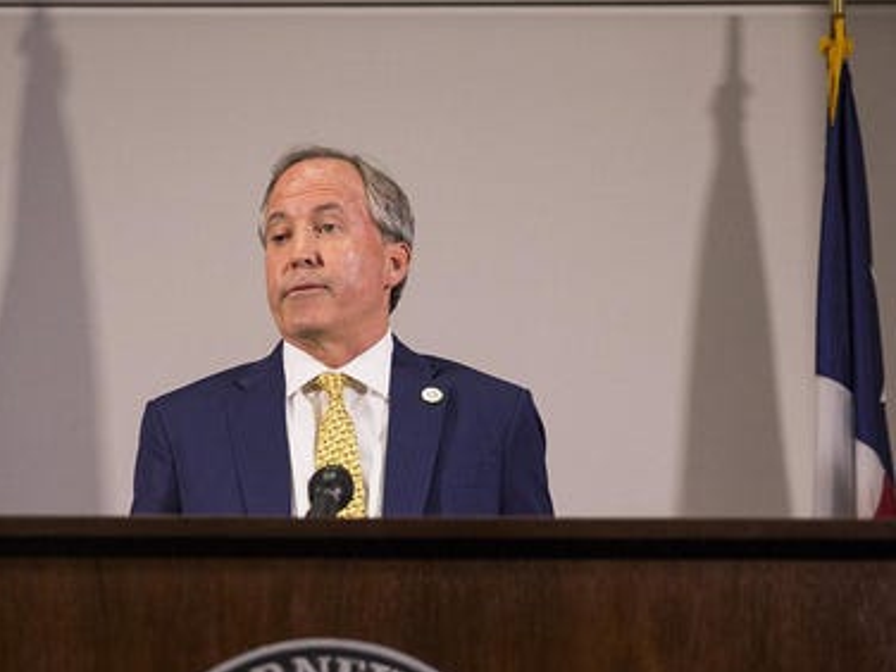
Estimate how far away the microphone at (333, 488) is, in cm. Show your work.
Edges: (330, 465), (330, 519)
Real span across the line of sight ≈ 7.4 cm
Apparent span = 519 - 465 = 54 px
Focal length ≈ 3670 px
Distance = focal length × real span / apparent span = 3670 × 7.4 / 54 = 502.9 cm
